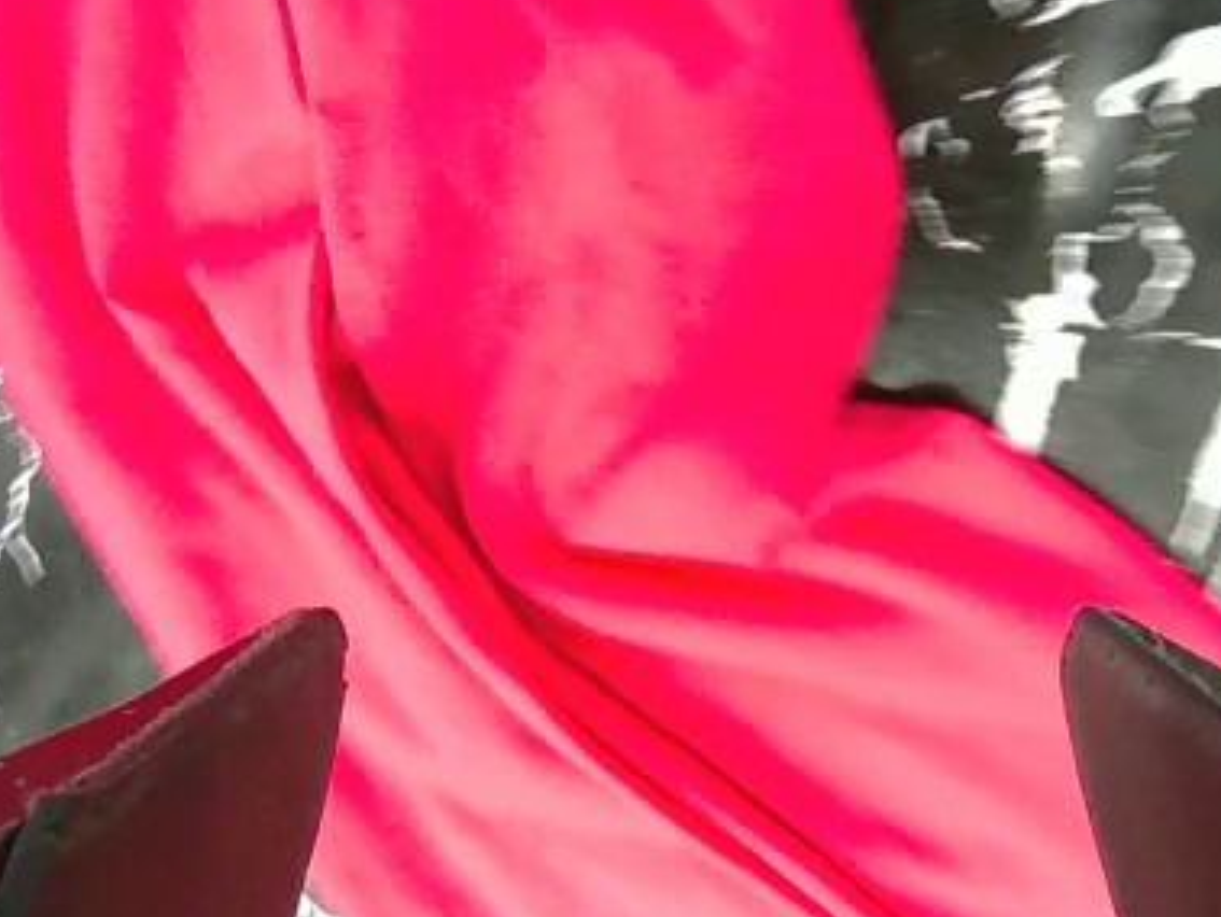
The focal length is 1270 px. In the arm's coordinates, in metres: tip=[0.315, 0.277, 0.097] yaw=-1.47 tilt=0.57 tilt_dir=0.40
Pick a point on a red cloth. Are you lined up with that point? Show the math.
Red cloth: pixel (360, 79)
Where the gripper would land: (788, 443)
Offset right in the picture ≈ -0.069 m
Offset up in the picture ≈ 0.062 m
Picture right, in the arm's axes = (cos(yaw), sin(yaw)) = (cos(-1.47), sin(-1.47)) = (0.101, -0.995)
Picture up, in the arm's axes = (-sin(yaw), cos(yaw)) = (0.995, 0.101)
Move = offset right * picture right + offset up * picture up = -0.069 * (0.101, -0.995) + 0.062 * (0.995, 0.101) = (0.055, 0.075) m
Target = tip + move = (0.315, 0.277) + (0.055, 0.075) = (0.370, 0.352) m
Length of the move = sqrt(0.055^2 + 0.075^2) = 0.093 m
Lined up (within 0.02 m)? 0.093 >= 0.02, so no
